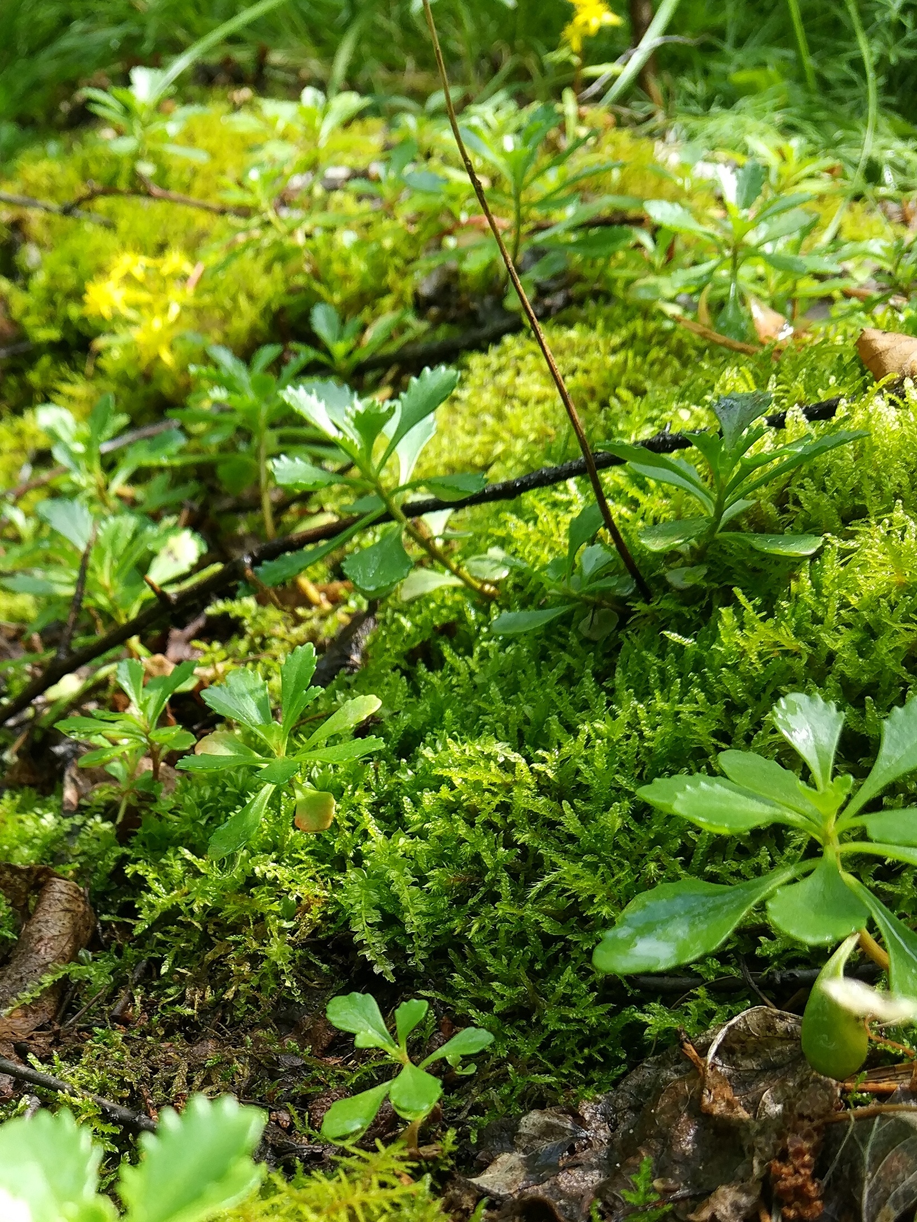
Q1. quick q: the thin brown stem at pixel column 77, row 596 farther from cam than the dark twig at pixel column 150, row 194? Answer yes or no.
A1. no

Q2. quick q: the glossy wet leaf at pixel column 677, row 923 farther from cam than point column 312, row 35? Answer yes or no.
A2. no

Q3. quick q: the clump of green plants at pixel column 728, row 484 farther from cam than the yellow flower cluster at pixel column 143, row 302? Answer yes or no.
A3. no

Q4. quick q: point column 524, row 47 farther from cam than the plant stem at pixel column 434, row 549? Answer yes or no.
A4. yes

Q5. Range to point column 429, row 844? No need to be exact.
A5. Looks like 23 centimeters.

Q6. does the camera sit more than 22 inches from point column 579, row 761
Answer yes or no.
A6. no

